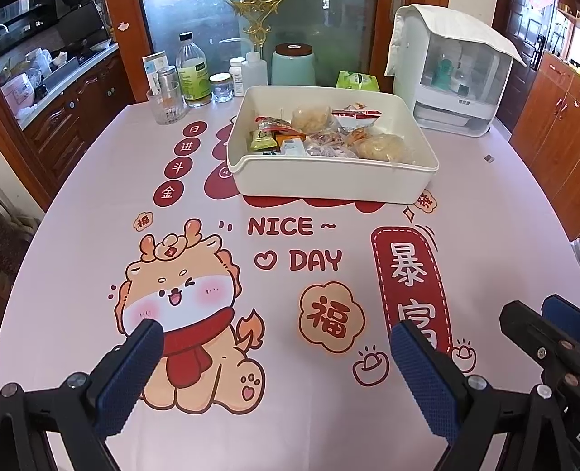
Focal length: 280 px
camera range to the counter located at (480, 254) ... 0.373 meters.
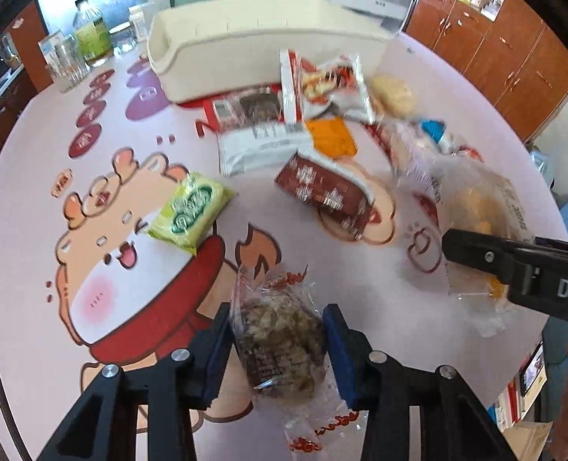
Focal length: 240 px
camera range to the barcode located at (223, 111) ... 0.239 meters.
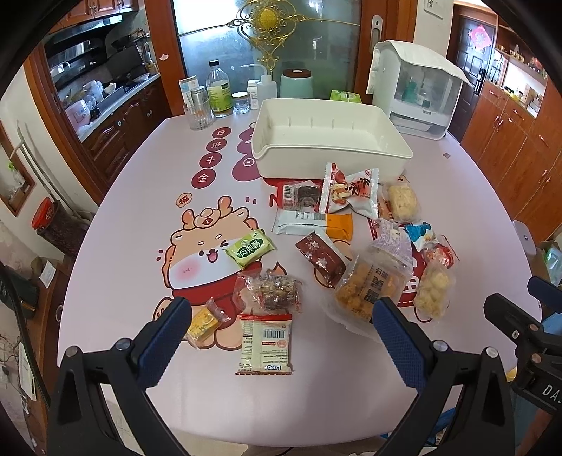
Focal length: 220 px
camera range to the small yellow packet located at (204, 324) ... 0.255 meters.
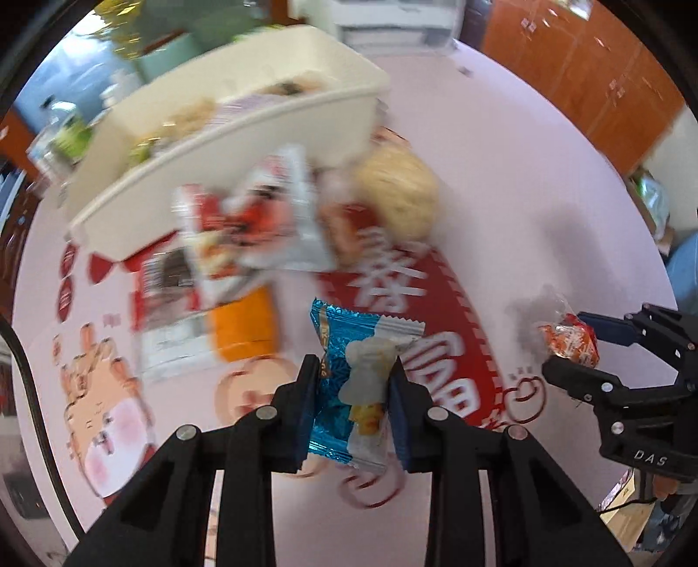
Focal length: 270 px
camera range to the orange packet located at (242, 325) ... 0.163 meters.
